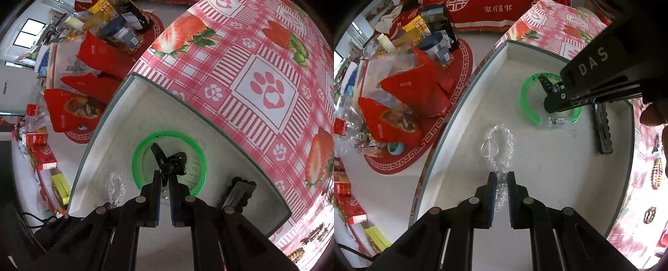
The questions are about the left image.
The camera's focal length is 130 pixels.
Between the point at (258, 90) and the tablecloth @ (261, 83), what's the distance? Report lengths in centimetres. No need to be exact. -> Approx. 1 cm.
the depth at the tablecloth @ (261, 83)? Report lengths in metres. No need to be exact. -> Approx. 0.10 m.
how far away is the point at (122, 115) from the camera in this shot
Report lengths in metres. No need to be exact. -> Approx. 0.14 m.
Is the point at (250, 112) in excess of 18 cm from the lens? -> No.
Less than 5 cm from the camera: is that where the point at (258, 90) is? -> No.
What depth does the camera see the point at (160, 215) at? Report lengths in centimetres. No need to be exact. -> Approx. 13 cm.
